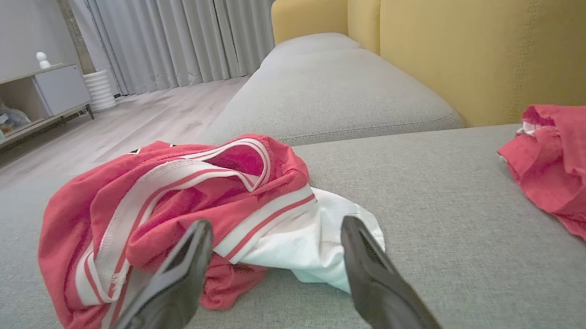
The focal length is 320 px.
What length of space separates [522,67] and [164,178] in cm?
58.5

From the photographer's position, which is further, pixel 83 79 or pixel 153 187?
pixel 83 79

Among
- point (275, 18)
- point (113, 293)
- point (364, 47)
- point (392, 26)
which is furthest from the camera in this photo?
point (275, 18)

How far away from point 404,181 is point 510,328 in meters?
0.164

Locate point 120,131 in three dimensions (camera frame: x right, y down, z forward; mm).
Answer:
(-1273, -245, 2313)

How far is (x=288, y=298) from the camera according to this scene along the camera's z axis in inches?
8.02

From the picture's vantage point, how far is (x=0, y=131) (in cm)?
193.8

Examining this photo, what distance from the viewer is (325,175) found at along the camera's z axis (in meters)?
0.349

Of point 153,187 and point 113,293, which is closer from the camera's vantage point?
point 113,293

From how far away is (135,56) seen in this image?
3706mm

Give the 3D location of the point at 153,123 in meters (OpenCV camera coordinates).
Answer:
(-1.055, -0.311, 2.385)

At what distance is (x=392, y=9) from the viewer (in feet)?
4.240

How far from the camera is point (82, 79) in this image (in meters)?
2.772

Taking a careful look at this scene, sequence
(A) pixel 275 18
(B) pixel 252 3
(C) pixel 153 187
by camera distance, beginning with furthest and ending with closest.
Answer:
1. (B) pixel 252 3
2. (A) pixel 275 18
3. (C) pixel 153 187

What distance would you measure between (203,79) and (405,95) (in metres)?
3.457

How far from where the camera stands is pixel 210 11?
3.531 metres

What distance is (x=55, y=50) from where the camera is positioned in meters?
2.951

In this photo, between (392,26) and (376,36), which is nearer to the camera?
(392,26)

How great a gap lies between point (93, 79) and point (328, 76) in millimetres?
2968

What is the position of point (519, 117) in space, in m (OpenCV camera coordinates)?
(0.382, -0.078, 0.568)

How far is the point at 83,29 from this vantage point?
10.957 feet

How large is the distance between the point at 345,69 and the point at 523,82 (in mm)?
531

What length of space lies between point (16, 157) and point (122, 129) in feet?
2.448
